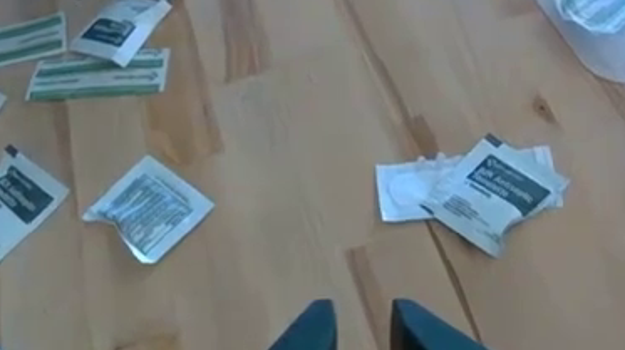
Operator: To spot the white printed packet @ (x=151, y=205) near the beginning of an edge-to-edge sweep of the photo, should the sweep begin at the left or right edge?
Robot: Left
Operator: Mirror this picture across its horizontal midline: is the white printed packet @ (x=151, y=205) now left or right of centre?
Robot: Left
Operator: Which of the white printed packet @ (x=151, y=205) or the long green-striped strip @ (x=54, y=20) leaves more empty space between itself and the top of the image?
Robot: The white printed packet
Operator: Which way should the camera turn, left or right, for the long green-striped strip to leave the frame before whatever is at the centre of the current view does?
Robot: Right
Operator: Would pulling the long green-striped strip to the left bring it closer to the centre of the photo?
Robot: No
